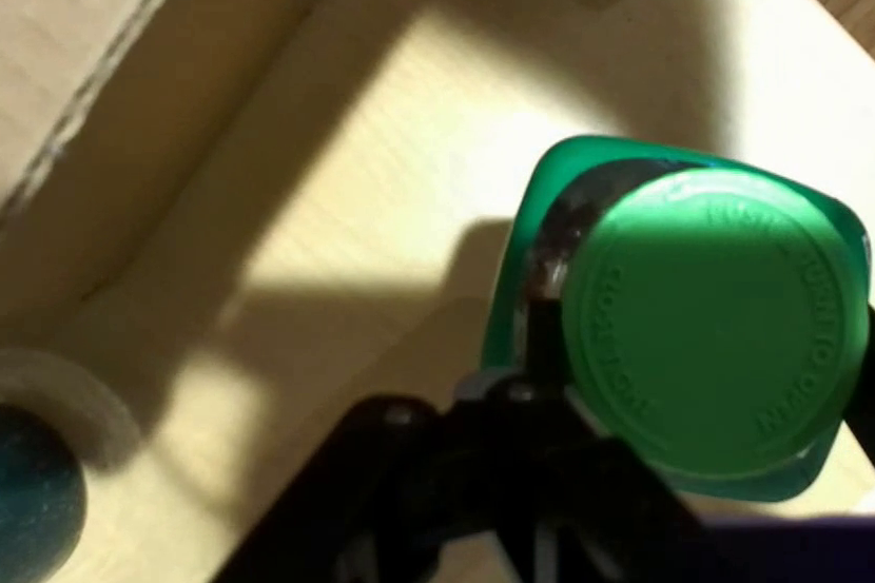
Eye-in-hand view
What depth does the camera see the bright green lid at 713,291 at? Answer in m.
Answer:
It's roughly 0.138 metres from the lens.
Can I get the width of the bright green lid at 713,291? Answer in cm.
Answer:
It's about 5.6 centimetres across.
